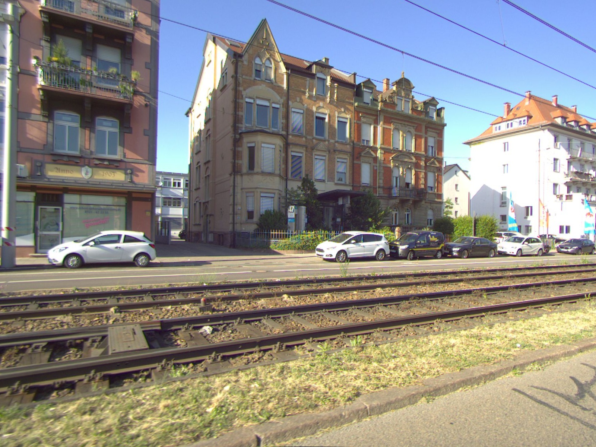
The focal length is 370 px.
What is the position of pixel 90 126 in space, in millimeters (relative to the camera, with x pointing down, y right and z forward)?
(-4720, -10557, 19017)

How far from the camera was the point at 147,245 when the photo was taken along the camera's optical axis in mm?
16218

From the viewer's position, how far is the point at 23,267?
13.7m

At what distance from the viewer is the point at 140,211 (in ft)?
65.5

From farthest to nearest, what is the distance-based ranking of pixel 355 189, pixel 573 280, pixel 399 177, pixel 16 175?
pixel 399 177
pixel 355 189
pixel 16 175
pixel 573 280

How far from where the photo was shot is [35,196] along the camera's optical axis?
18113 millimetres

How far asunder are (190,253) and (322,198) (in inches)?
569

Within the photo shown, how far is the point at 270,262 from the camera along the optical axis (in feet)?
58.6

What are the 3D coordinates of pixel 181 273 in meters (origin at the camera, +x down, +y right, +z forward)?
(1.59, -3.82, 12.18)

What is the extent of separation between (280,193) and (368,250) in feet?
36.4

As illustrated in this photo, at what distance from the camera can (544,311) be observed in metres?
6.19

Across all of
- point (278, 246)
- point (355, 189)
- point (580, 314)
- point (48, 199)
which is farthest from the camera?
point (355, 189)

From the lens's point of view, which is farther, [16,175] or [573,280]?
[16,175]

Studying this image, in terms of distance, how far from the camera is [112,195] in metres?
19.4

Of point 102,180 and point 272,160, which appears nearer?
point 102,180

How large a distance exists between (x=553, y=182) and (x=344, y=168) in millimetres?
36535

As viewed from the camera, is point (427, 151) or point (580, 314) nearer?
point (580, 314)

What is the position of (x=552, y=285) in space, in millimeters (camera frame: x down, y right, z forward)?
(1718, 7355, 10360)

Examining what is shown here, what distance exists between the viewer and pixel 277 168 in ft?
96.2

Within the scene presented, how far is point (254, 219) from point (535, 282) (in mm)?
20490

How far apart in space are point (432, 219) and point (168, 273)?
32724mm

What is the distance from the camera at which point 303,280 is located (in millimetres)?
10086

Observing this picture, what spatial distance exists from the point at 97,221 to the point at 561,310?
19.7 m
